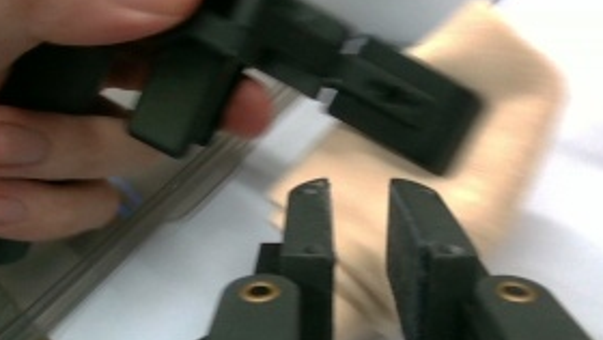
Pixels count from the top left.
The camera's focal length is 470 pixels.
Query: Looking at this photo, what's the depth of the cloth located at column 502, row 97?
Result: ~0.125 m.
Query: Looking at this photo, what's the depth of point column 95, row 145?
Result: ~0.137 m.
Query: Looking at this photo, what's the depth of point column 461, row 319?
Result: ~0.072 m.
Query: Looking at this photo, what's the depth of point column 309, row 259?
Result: ~0.071 m.
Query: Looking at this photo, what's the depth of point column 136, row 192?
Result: ~0.194 m.
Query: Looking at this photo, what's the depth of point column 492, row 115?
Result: ~0.126 m.
